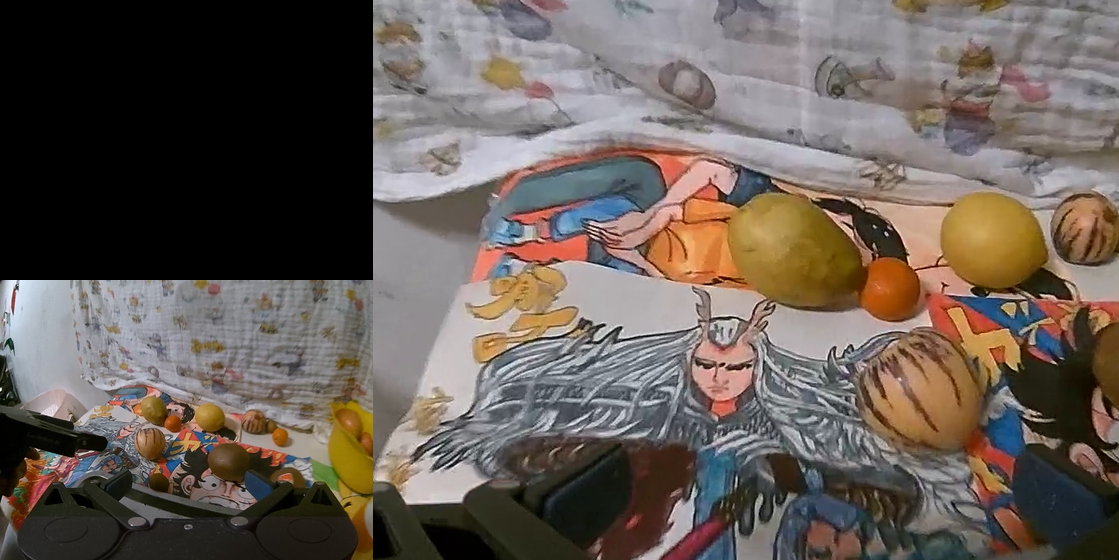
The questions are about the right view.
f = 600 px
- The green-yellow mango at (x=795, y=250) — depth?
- Approx. 11.4 inches.
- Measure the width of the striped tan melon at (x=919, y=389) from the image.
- Approx. 2.0 inches.
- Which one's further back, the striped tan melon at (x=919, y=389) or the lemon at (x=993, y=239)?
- The lemon.
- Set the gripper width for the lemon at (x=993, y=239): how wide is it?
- Approx. 2.4 inches.
